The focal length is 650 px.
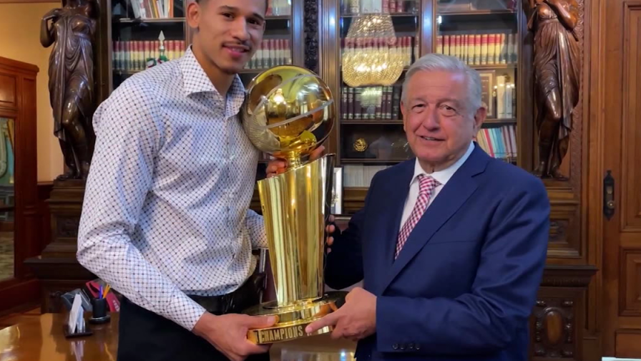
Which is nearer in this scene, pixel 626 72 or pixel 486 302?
pixel 486 302

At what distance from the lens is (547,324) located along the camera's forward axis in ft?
11.3

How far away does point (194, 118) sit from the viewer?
4.28 ft

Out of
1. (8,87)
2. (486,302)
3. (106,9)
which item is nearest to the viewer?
(486,302)

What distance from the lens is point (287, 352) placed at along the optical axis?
1929 millimetres

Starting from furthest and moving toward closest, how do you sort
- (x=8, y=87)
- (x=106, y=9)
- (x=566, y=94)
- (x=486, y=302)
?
1. (x=8, y=87)
2. (x=106, y=9)
3. (x=566, y=94)
4. (x=486, y=302)

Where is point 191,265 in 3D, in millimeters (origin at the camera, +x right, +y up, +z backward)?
(-252, -166, -1285)

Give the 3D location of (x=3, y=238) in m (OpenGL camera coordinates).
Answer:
(-2.75, -0.51, -5.76)

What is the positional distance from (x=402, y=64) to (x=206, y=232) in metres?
3.02

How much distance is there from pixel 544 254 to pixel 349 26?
10.1 feet

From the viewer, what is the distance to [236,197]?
1374 millimetres

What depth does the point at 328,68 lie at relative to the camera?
4.04m

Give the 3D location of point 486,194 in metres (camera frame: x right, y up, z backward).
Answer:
(0.33, -0.03, -1.28)

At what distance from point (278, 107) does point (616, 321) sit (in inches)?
140

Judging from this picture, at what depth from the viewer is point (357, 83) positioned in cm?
411

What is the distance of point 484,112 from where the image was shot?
1370 mm

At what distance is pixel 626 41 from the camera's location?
406 cm

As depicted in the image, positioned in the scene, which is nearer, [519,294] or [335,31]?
[519,294]

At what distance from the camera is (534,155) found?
389 cm

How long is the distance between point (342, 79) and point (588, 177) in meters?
1.62

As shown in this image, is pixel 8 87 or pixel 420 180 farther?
pixel 8 87

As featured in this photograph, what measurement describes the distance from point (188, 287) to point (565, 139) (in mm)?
2855

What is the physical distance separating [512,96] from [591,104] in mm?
475
